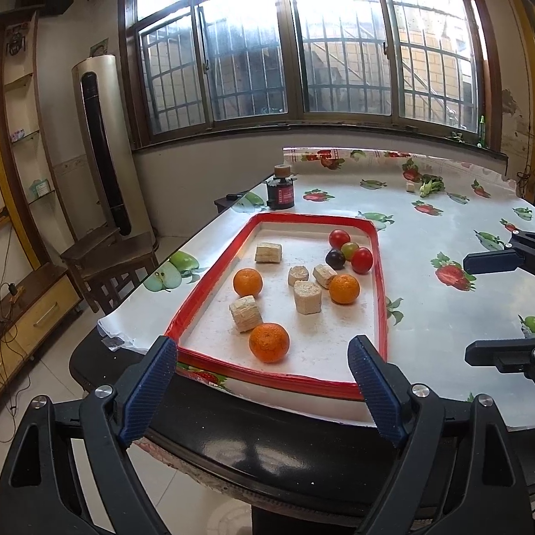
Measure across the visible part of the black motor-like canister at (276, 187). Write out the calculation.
True size ≈ 5.5 cm
Opposite edges: (267, 188), (293, 186)
Size in pixels = sqrt((293 - 267)^2 + (188 - 186)^2) = 26 px
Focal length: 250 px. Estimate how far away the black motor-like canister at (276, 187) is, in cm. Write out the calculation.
Distance = focal length * true size / size in pixels = 250 * 5.5 / 26 = 52.9 cm
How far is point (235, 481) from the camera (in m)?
0.14
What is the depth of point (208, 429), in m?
0.17
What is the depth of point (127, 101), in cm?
152.4
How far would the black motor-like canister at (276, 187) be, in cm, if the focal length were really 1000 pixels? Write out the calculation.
Distance = focal length * true size / size in pixels = 1000 * 5.5 / 26 = 211.5 cm
